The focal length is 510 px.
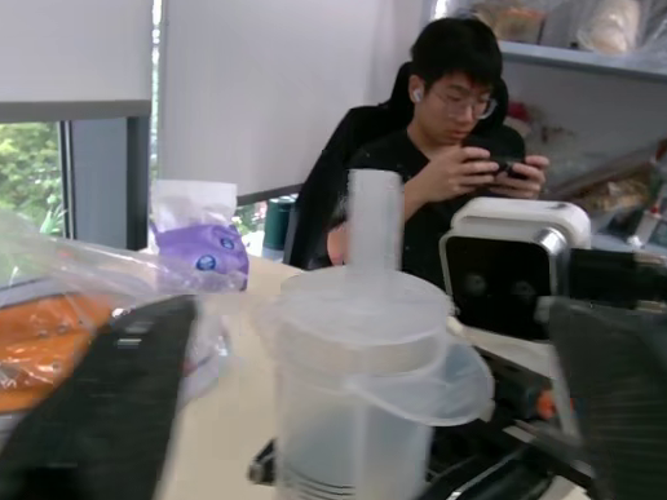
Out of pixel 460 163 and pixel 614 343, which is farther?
pixel 460 163

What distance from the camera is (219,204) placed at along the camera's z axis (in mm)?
628

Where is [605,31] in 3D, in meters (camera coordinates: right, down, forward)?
(0.704, -0.566, 1.355)

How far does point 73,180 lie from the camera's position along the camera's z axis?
3.280 feet

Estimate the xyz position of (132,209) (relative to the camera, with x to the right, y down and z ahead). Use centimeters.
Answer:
(-38.5, -7.6, 97.5)

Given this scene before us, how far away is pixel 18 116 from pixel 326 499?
783 millimetres

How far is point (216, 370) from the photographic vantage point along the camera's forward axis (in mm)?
455

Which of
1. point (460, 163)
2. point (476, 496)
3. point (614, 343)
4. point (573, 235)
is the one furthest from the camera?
point (460, 163)

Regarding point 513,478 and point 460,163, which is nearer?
point 513,478

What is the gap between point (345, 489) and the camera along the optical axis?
0.424ft

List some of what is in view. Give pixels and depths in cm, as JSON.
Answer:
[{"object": "seated person", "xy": [458, 159], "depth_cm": 82.6}]

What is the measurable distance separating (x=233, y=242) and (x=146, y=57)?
0.46 m

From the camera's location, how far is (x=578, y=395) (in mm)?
88

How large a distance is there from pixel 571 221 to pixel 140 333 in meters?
0.15

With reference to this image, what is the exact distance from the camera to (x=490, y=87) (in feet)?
3.35

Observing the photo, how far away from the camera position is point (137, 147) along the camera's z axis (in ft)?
3.08

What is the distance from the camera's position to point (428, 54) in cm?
102.0

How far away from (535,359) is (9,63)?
79.8 centimetres
